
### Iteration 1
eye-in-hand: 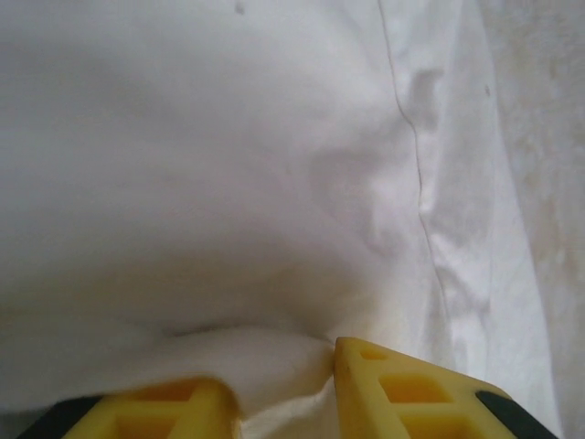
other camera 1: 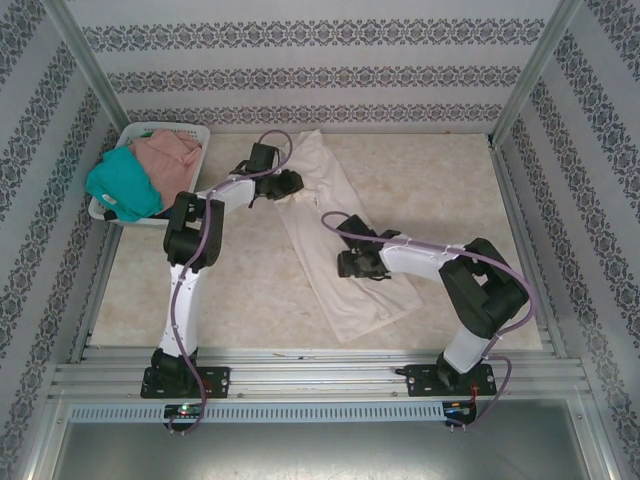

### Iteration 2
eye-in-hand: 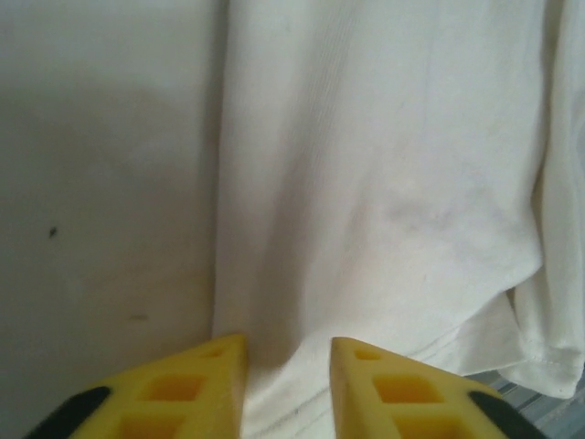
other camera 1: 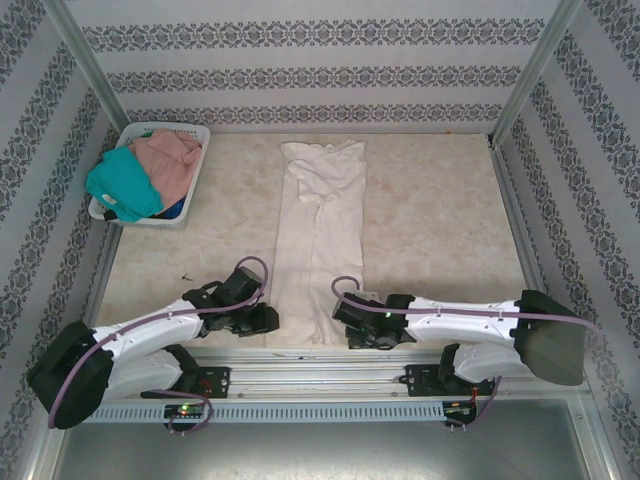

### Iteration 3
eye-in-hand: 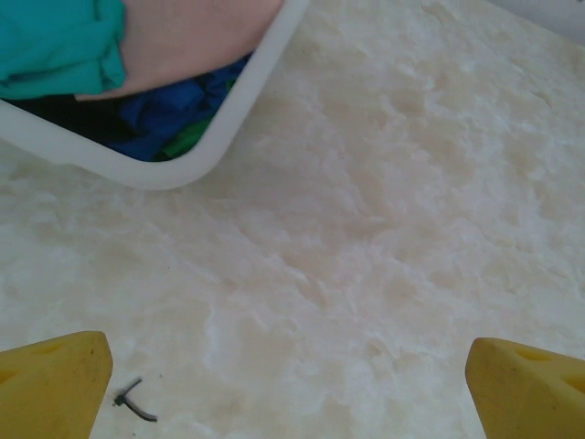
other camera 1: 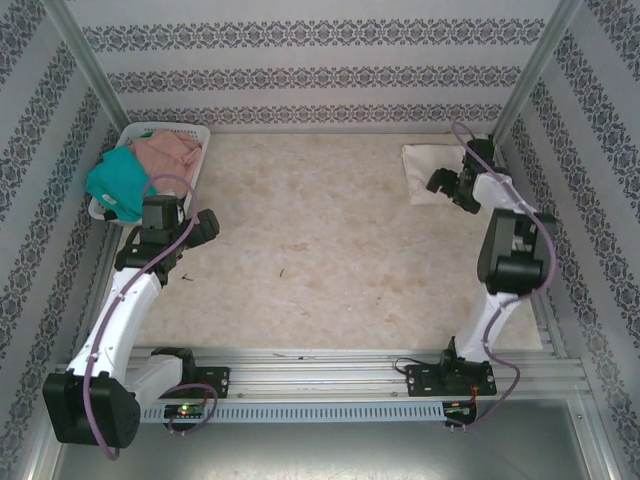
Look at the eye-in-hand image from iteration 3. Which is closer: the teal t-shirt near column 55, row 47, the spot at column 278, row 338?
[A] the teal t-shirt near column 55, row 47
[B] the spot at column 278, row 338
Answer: [A]
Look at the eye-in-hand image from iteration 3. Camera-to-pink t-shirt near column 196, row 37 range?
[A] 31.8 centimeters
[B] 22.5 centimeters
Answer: [B]
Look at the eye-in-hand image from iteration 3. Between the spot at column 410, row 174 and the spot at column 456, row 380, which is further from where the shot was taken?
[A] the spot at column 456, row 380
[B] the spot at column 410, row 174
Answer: [B]
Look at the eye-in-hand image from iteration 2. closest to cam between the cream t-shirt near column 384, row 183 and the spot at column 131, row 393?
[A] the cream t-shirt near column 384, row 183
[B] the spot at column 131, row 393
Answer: [B]
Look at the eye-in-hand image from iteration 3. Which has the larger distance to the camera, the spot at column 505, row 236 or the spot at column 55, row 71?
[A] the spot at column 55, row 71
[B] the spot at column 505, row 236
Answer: [B]
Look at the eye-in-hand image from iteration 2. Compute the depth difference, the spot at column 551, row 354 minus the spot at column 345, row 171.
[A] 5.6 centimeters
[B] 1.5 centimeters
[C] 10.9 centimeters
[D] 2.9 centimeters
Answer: [A]
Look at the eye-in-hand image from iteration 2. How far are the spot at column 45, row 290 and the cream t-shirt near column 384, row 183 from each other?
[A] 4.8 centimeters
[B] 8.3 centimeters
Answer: [B]
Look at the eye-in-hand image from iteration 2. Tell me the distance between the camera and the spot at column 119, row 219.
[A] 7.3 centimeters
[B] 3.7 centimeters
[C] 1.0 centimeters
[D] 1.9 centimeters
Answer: [A]
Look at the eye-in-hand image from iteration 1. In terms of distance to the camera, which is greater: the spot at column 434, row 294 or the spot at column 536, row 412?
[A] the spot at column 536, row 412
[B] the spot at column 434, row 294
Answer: [A]
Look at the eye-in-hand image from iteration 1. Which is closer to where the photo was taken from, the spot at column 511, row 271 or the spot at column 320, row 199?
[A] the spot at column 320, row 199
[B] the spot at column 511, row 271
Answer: [A]
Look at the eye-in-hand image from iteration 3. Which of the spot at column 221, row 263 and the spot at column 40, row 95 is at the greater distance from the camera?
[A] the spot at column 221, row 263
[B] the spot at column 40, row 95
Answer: [A]
